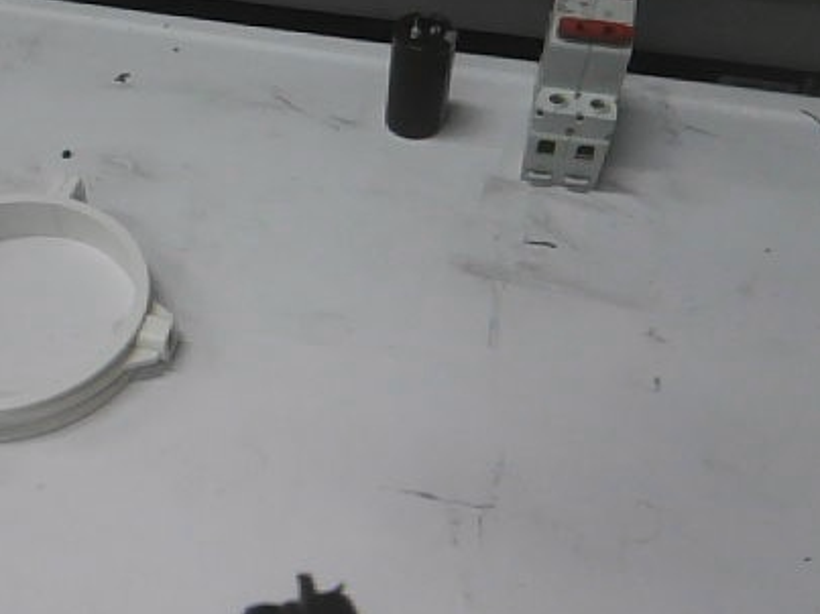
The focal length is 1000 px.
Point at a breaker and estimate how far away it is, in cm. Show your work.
Position in the image: (591, 21)
Edge pixels: (535, 79), (617, 96)
Size in pixels = sqrt((617 - 535)^2 + (96 - 79)^2) = 84 px
True size: about 3.7 cm
Depth = focal length * true size / size in pixels = 1000 * 3.7 / 84 = 44.0 cm
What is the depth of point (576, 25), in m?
0.431
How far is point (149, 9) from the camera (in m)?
0.581
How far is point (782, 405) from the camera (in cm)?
40.2
